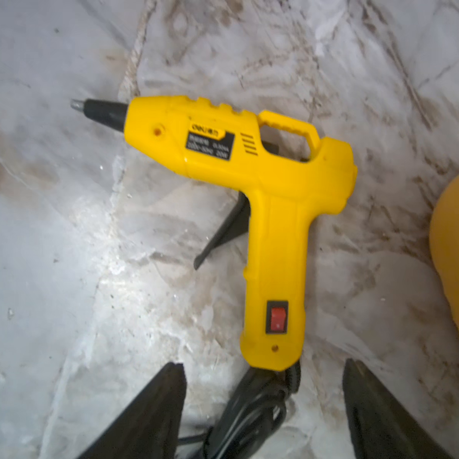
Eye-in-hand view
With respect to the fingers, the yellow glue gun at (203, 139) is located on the left.
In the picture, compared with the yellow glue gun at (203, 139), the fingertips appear lower.
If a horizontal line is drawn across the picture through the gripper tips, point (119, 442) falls below it.
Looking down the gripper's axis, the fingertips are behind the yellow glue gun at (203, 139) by 5.2 centimeters.
